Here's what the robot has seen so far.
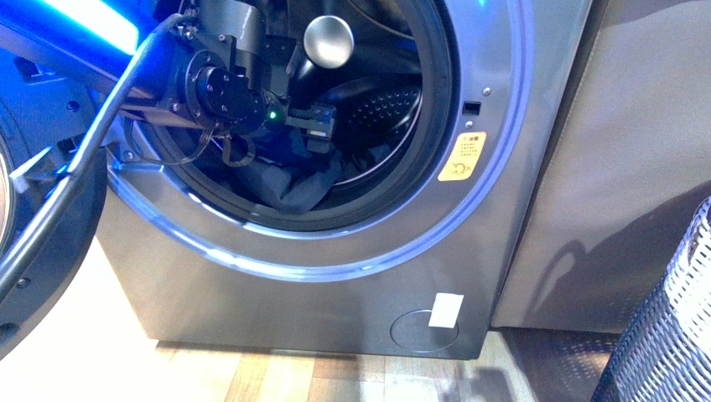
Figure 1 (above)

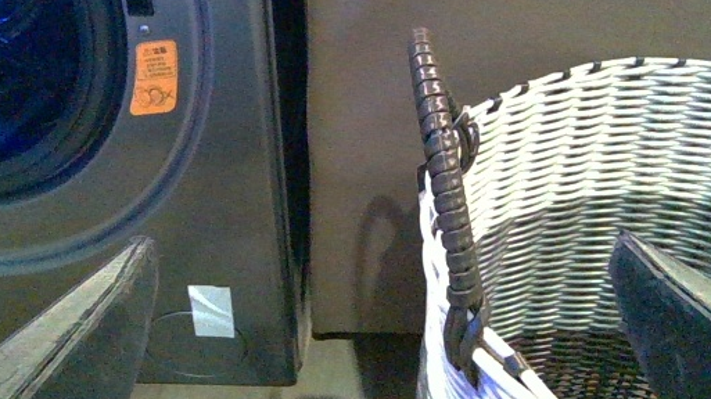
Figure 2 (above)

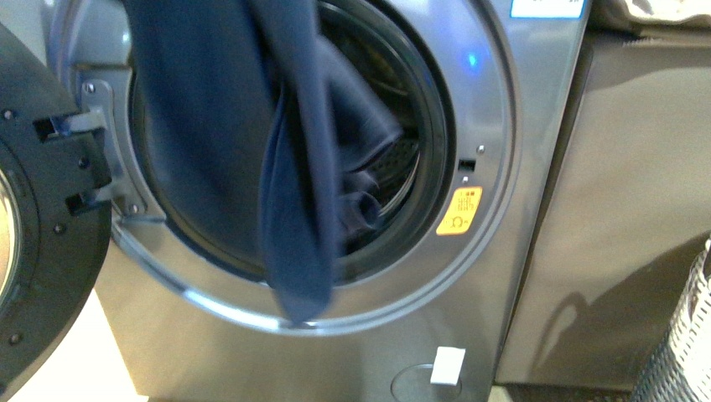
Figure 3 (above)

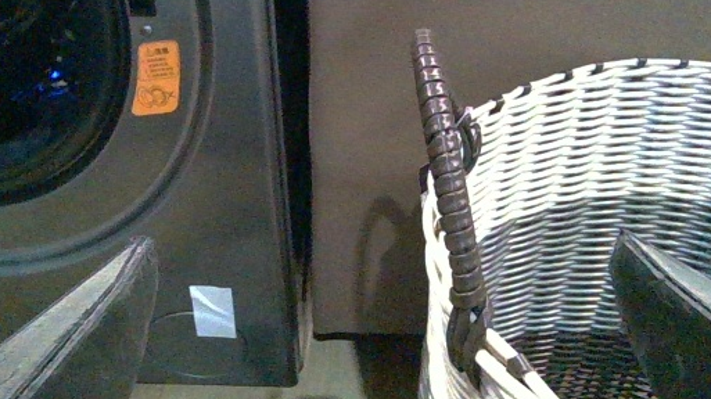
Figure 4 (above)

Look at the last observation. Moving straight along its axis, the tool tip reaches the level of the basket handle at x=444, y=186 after 8.4 cm.
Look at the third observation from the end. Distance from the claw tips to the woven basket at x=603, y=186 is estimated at 40.8 cm.
